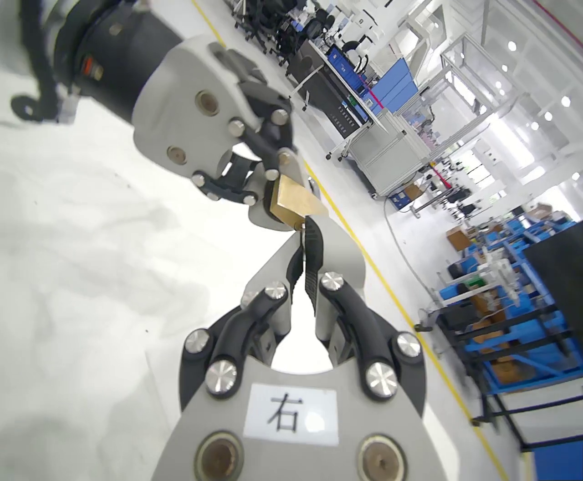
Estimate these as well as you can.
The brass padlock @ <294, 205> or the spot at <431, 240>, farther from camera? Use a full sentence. Out of the brass padlock @ <294, 205> and the spot at <431, 240>, the one further from the camera is the spot at <431, 240>.
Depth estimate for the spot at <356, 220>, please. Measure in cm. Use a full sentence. Measured from the camera, the spot at <356, 220> is 244.9 centimetres away.
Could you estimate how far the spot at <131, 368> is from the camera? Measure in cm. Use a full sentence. The spot at <131, 368> lies at roughly 20.1 centimetres from the camera.
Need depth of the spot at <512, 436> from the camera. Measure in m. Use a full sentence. The distance from the camera to the spot at <512, 436> is 2.052 metres.
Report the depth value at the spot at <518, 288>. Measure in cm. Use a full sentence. The z-distance from the camera to the spot at <518, 288> is 231.8 centimetres.
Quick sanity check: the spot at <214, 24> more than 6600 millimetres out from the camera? no
